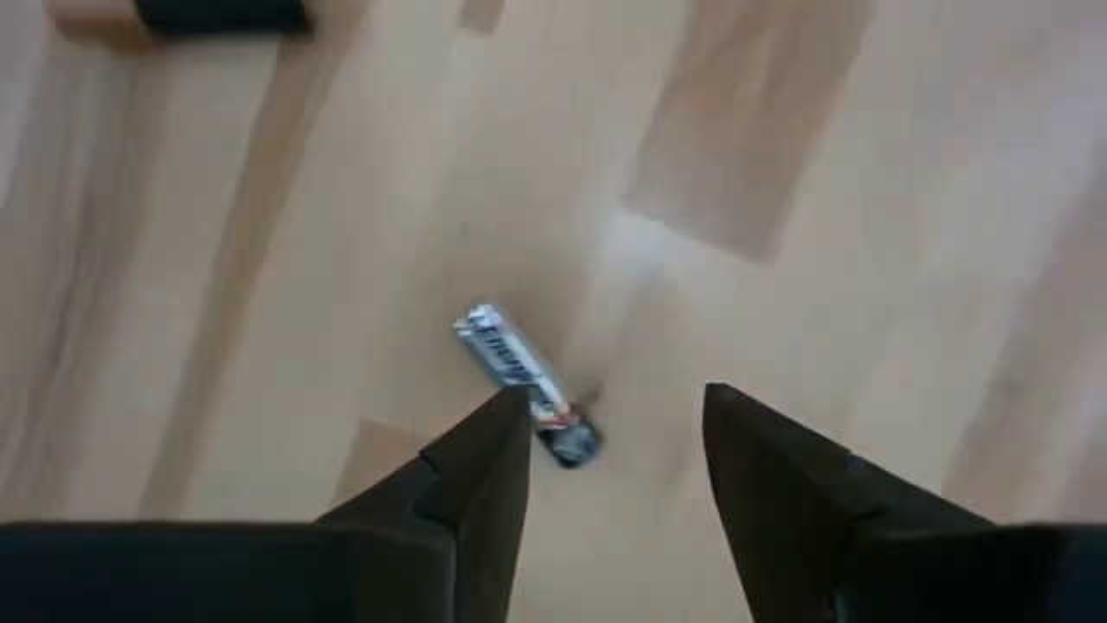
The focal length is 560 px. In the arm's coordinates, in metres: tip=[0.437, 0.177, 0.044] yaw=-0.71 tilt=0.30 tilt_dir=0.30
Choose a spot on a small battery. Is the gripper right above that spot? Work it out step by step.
Small battery: at (486, 329)
Where the gripper would land: (577, 368)
Error right in the picture ≈ -0.025 m
Error up in the picture ≈ 0.012 m
Picture right, in the arm's axes = (cos(yaw), sin(yaw)) = (cos(-0.71), sin(-0.71)) = (0.758, -0.652)
Picture up, in the arm's axes = (-sin(yaw), cos(yaw)) = (0.652, 0.758)
Move = error right · picture right + error up · picture up = -0.025 · (0.758, -0.652) + 0.012 · (0.652, 0.758) = (-0.011, 0.025) m
Target = tip + move = (0.437, 0.177) + (-0.011, 0.025) = (0.426, 0.202) m
Length of the move = √((-0.011)² + 0.025²) = 0.027 m
Lined up (within 0.02 m)? 0.027 ≥ 0.02, so no
